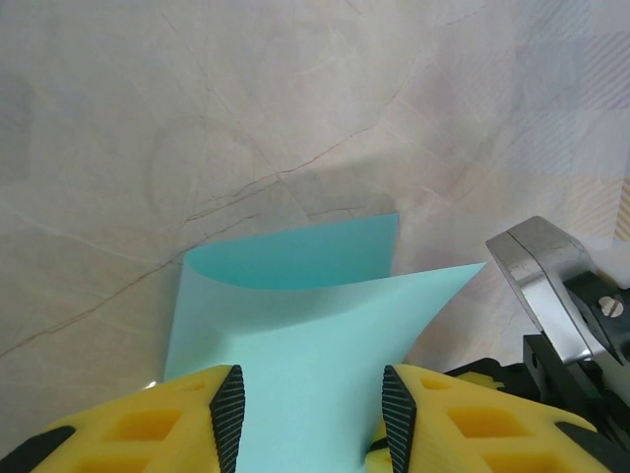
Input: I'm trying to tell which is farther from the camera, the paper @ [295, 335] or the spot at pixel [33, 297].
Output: paper @ [295, 335]
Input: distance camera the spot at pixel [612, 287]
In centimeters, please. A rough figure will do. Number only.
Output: 11
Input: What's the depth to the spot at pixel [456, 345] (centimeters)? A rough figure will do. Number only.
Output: 21
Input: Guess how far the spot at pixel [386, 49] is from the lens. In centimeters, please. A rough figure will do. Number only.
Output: 13
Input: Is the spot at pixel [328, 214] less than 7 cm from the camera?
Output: No
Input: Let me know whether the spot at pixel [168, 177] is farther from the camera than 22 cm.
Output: No
